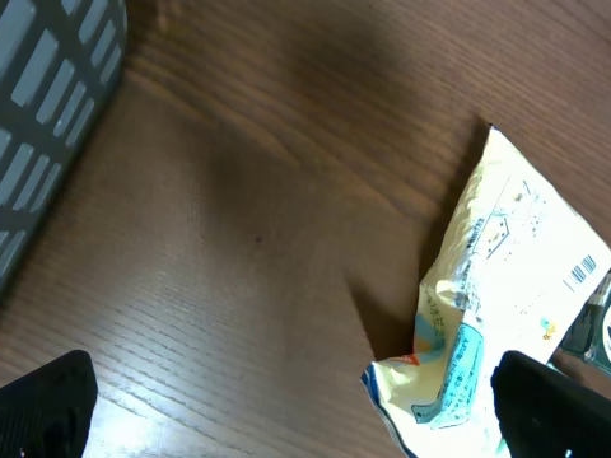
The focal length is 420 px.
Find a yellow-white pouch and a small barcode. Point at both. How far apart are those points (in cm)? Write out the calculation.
Yellow-white pouch: at (523, 262), depth ≈ 24.9 cm
Small barcode: at (583, 269), depth ≈ 26.4 cm
Difference in the image plane ≈ 4.8 cm
Depth difference = 26.4 - 24.9 = 1.5 cm
Total distance = sqrt(difference in the image plane^2 + depth difference^2) = sqrt(4.8^2 + 1.5^2) = 5.0 cm
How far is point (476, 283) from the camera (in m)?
0.24
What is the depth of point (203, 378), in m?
0.26
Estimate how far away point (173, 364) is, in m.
0.25
